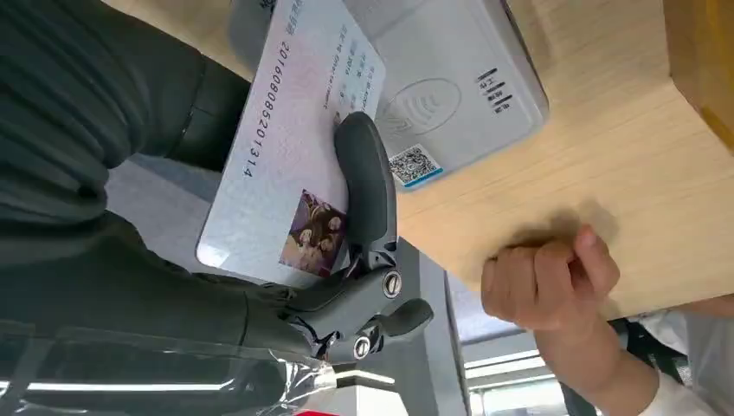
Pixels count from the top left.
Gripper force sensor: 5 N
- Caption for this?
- A dark robotic gripper holds a pale card beside a light-coloured card reader.
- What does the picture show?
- A dark mechanical hand grips a printed card next to a pale device on a wooden surface, while a person's hand rests nearby.
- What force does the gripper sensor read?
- The gripper force sensor reads 5 N.
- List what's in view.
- In view are a dark gripper, a pale card with a small photo, a light device with a QR code, a wooden surface and a person's hand.
- Which is the more distant of the sensor at pixel 451,96 and the point at 519,346?
- the point at 519,346
